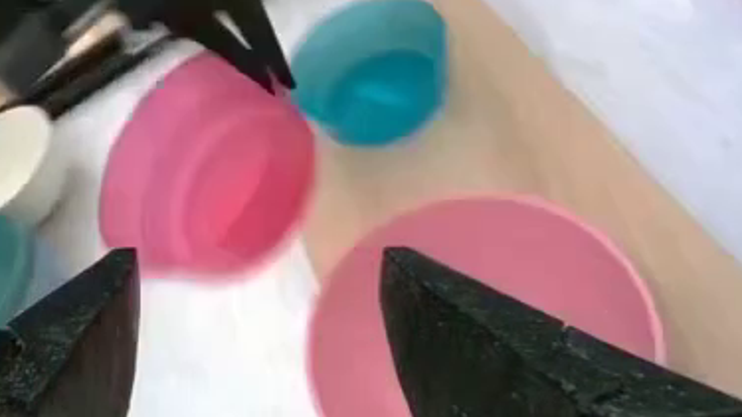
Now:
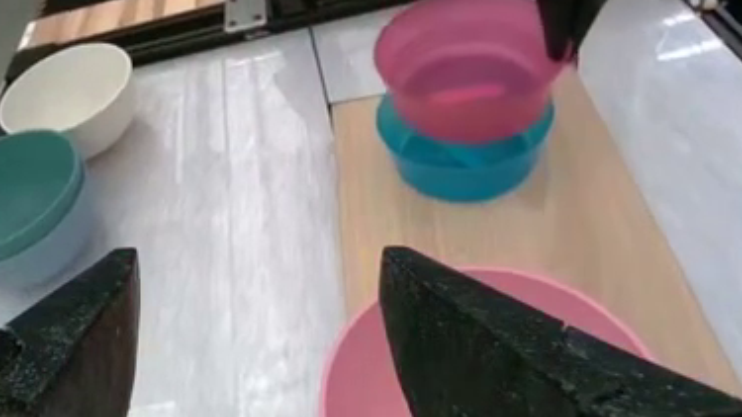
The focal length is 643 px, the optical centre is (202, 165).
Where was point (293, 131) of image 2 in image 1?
hidden
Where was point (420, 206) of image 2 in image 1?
[358, 159]
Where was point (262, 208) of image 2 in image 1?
hidden
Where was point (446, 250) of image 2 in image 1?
[394, 194]
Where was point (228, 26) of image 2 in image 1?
[130, 48]
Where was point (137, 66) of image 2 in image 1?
[57, 116]
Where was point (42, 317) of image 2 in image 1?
on the gripper
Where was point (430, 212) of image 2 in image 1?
[369, 161]
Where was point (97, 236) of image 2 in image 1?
hidden
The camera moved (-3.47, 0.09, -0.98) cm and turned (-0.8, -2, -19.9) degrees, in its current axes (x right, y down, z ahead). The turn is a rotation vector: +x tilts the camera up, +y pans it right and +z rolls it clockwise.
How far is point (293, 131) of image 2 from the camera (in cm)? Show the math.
Match in image 1: hidden, so can't triangulate
Depth: about 59.5 cm
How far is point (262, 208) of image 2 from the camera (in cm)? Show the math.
Match in image 1: hidden, so can't triangulate
Depth: about 54.5 cm
